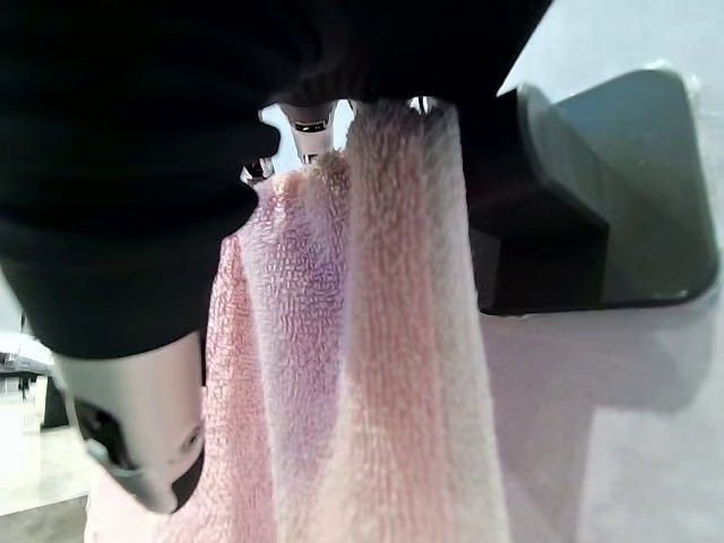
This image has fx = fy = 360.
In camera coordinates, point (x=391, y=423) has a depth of 3.4 inches.
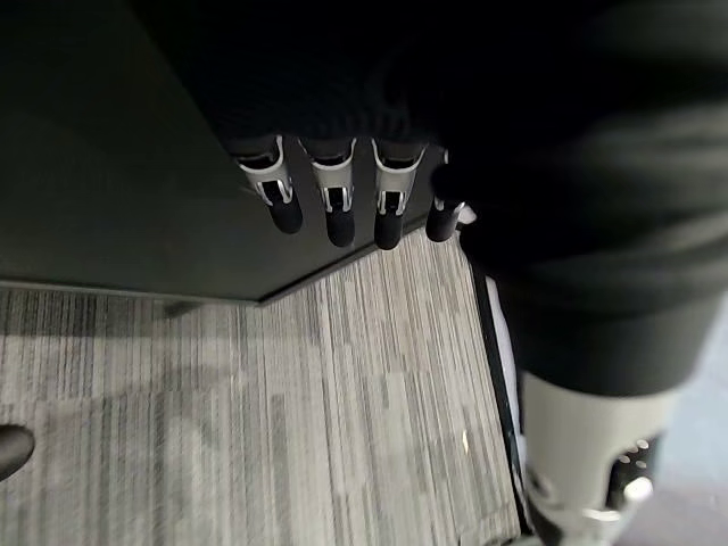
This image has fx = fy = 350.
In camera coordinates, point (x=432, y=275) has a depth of 48.9 inches.
